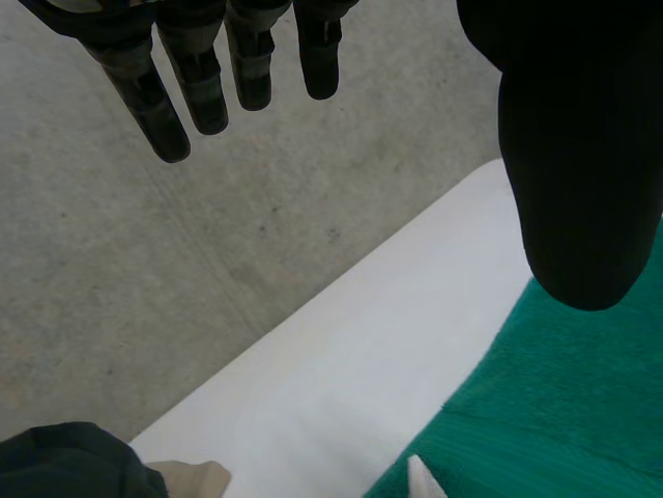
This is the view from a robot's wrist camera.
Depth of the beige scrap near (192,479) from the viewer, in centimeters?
About 37.4 cm from the camera.
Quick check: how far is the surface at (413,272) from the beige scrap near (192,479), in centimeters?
The distance is about 37.1 cm.
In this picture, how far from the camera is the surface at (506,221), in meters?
The camera is 0.570 m from the surface at (506,221).
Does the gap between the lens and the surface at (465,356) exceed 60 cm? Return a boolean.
false
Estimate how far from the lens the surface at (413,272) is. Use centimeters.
58.3 cm or so.
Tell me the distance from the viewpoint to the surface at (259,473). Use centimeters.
About 35.6 cm from the camera.
